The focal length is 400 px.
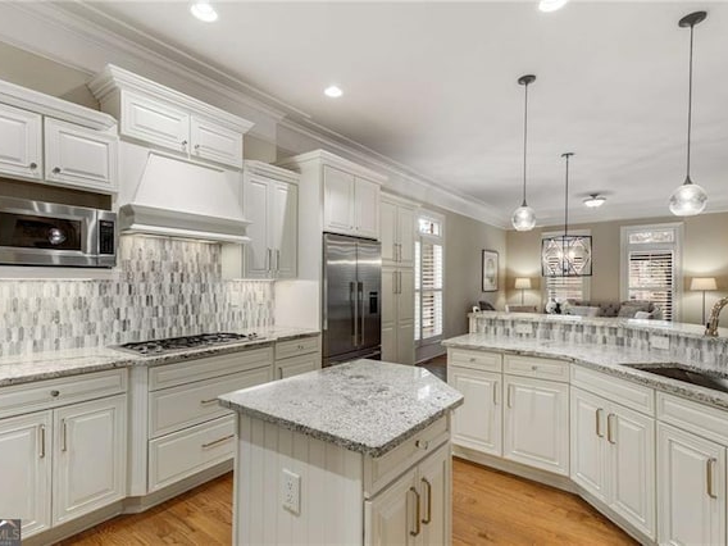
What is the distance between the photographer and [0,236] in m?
1.96

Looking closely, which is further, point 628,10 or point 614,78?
point 614,78

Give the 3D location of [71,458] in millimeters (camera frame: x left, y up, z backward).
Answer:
(1567, -990, -2082)

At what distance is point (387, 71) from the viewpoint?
3.07 metres

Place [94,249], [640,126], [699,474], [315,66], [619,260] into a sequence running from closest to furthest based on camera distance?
[699,474], [94,249], [315,66], [640,126], [619,260]

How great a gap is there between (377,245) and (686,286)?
272 inches

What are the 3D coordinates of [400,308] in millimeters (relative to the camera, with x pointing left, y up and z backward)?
(-472, -462, -5249)

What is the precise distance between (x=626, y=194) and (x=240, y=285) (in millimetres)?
7124

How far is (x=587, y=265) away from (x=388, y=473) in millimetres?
8828

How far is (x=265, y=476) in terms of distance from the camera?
1501 millimetres

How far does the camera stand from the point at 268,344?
3.09 m

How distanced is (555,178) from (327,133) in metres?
3.92

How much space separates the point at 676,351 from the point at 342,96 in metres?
3.15

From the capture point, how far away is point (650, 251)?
8.12 m

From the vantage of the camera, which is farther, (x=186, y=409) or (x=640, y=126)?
(x=640, y=126)

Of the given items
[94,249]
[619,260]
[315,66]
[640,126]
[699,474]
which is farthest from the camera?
[619,260]

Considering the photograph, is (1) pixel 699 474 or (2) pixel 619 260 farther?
(2) pixel 619 260

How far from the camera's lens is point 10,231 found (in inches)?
78.6

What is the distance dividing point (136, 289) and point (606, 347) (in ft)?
11.3

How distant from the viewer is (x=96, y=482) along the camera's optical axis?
219 cm

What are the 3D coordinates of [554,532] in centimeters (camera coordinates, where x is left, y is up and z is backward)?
(-108, -148, -231)

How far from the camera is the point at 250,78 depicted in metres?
3.18

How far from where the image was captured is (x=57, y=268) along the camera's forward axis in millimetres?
2180
